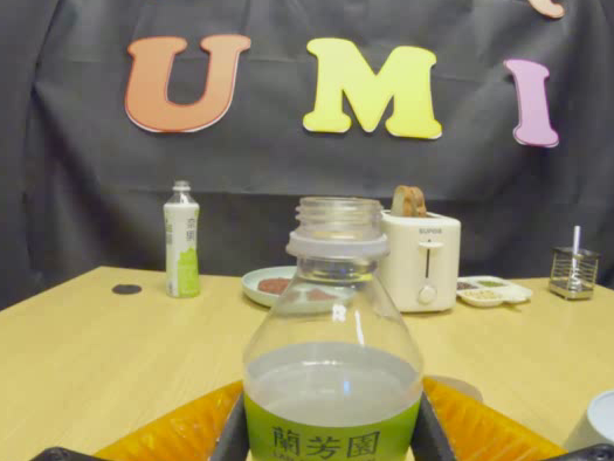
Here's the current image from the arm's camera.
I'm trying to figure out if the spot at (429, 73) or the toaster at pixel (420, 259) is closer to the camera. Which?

The toaster at pixel (420, 259).

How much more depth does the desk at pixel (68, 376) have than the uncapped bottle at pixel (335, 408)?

173 millimeters.

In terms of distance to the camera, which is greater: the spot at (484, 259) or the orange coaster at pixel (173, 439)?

The spot at (484, 259).

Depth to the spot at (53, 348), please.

323 millimeters.

